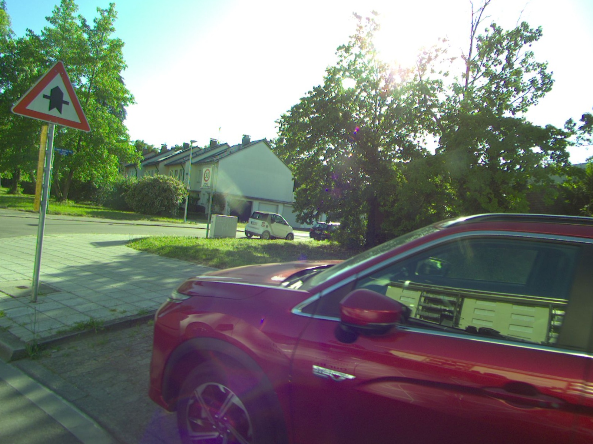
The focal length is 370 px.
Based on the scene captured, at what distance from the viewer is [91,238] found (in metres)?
11.7

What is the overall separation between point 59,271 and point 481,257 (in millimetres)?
7019

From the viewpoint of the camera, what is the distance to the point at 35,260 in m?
7.31

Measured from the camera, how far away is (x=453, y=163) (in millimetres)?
9398

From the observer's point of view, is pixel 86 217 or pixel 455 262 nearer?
pixel 455 262

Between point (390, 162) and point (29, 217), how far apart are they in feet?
56.0

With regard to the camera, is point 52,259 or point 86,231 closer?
point 52,259

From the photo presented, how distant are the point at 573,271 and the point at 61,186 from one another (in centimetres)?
4114

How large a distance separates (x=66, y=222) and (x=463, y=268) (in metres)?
20.1

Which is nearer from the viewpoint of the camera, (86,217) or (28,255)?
(28,255)

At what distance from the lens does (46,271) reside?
6.39m

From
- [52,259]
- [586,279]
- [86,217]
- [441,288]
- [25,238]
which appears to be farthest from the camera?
[86,217]

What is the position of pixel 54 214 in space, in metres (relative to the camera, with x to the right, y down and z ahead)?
(-12.85, -0.36, 19.85)

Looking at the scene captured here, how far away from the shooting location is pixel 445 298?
266 centimetres

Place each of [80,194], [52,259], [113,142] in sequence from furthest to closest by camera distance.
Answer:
[80,194]
[113,142]
[52,259]

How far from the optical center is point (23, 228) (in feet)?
43.4

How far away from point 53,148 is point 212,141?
24.7 meters

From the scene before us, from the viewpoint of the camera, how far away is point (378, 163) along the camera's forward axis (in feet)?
50.6

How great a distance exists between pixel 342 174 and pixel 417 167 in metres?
5.00

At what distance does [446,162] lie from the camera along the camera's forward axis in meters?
9.63

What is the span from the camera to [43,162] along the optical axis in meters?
26.7

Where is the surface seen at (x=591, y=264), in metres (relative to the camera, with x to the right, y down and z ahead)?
(1.15, 0.16, 1.39)

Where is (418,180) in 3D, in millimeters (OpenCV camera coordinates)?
(3325, -1091, 9853)
